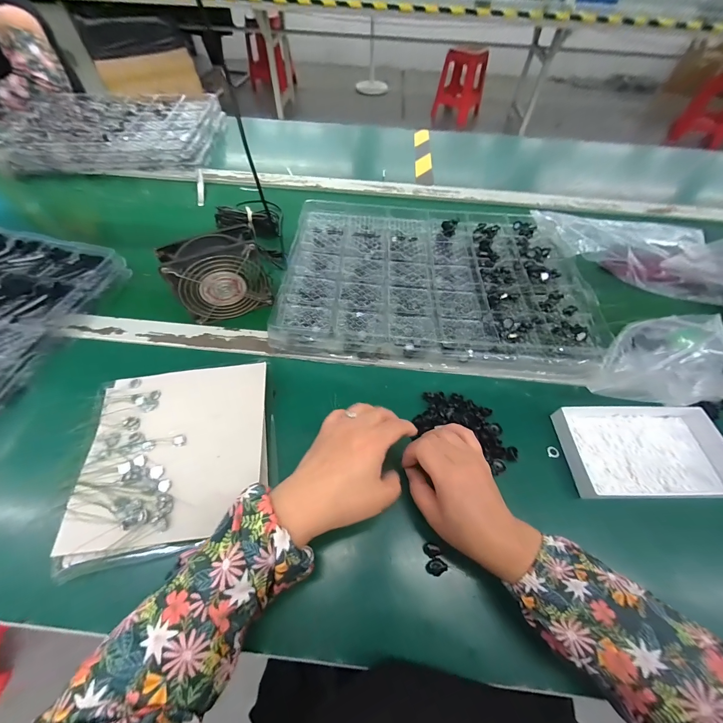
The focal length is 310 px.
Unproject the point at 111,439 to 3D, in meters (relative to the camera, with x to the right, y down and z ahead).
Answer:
(-0.278, 0.087, 0.345)

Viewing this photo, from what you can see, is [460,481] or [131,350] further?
[131,350]

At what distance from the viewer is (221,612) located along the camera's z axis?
20.4cm

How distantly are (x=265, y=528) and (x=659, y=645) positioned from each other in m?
0.29

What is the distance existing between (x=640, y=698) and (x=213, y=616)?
30.1 cm

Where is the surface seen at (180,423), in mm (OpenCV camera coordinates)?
(-208, 71, 357)

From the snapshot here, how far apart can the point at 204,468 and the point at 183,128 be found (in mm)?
831

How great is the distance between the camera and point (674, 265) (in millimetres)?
579

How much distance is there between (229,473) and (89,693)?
0.539 ft

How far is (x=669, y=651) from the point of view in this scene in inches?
8.62

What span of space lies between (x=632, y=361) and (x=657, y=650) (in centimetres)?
28.9

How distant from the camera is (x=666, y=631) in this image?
0.23m

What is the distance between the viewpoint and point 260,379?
38.3 cm

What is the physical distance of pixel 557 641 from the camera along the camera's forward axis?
23.9cm

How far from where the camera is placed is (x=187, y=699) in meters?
0.20

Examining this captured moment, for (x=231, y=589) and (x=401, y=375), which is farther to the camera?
(x=401, y=375)

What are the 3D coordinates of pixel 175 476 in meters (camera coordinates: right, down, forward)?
(-0.197, 0.121, 0.328)

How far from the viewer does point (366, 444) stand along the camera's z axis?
26.3 cm

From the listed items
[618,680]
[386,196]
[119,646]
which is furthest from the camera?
[386,196]

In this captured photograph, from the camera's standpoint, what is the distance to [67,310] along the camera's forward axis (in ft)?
1.44

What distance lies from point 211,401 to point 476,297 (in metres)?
0.39

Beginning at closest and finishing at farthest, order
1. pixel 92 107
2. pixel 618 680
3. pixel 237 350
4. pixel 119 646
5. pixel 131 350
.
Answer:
pixel 119 646
pixel 618 680
pixel 237 350
pixel 131 350
pixel 92 107

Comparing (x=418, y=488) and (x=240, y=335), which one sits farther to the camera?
(x=240, y=335)
